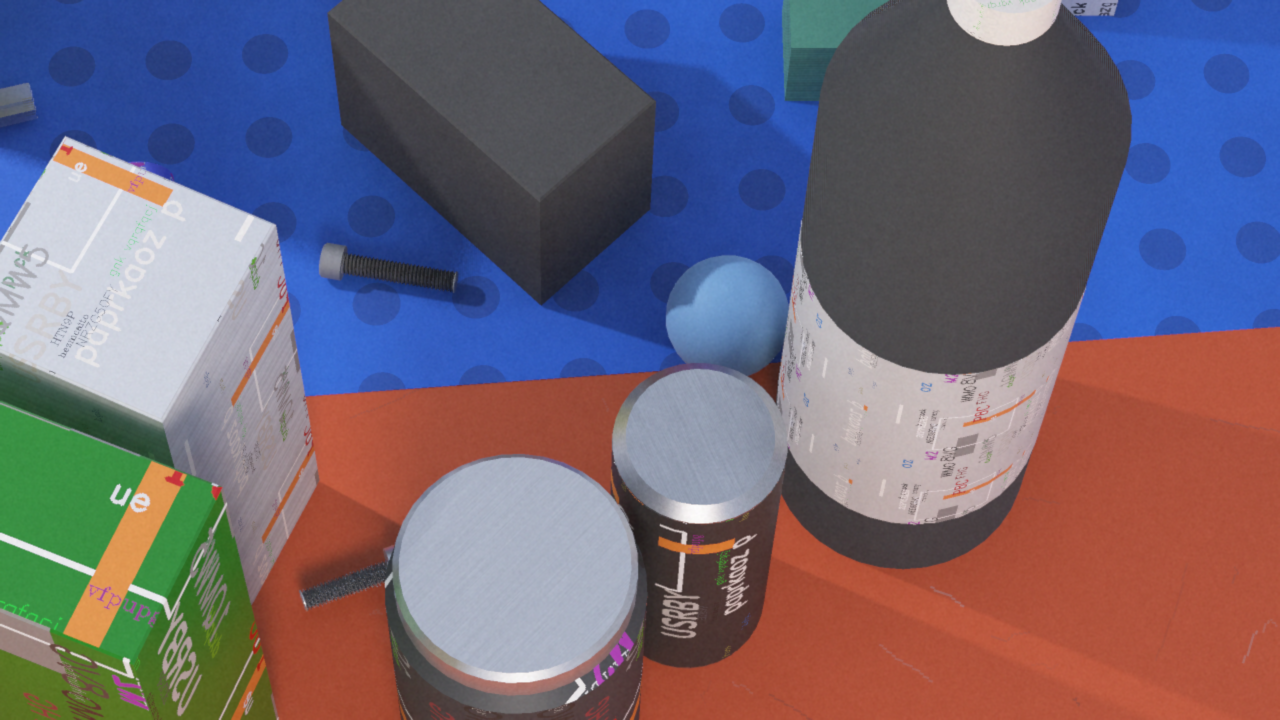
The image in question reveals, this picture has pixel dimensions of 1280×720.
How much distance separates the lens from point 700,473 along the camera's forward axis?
0.960 m

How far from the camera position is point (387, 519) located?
3.595 ft

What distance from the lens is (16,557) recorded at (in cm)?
87.6

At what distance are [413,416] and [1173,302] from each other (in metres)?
0.272

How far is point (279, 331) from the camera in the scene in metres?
0.980

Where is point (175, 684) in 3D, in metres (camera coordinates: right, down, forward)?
(-0.132, 0.093, 0.916)

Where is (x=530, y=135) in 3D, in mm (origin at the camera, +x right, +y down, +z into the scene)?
(-37, -75, 1071)

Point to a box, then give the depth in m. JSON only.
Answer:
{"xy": [499, 126], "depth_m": 1.073}

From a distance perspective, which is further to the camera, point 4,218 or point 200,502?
point 4,218

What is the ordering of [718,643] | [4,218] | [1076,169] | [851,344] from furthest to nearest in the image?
[4,218] > [718,643] > [851,344] > [1076,169]

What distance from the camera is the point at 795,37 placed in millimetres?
1138

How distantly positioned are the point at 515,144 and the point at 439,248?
83mm

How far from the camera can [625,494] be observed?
3.176ft

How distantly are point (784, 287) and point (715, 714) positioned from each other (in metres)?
0.161

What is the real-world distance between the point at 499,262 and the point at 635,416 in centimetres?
18.0

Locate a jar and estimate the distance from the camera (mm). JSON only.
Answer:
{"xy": [516, 597], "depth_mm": 927}

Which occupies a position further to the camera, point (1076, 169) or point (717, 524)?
point (717, 524)

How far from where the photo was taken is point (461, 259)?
113.9cm

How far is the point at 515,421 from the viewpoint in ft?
3.650
